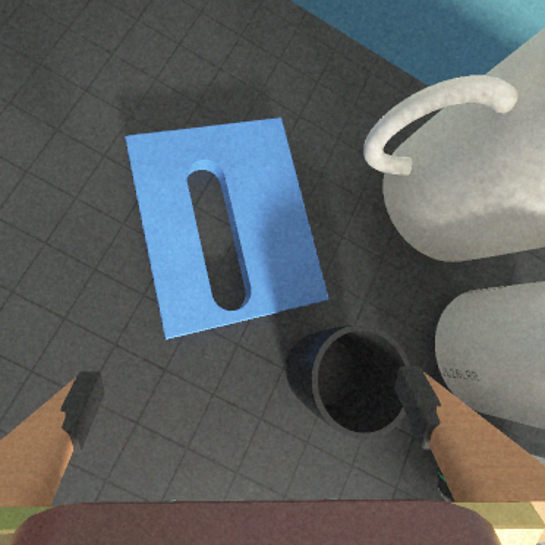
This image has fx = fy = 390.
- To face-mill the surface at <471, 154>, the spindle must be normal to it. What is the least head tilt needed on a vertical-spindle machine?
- 89 degrees
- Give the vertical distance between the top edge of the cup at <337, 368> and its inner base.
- 4 cm
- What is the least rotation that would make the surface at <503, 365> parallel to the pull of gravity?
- 0 degrees
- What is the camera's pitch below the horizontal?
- 72 degrees
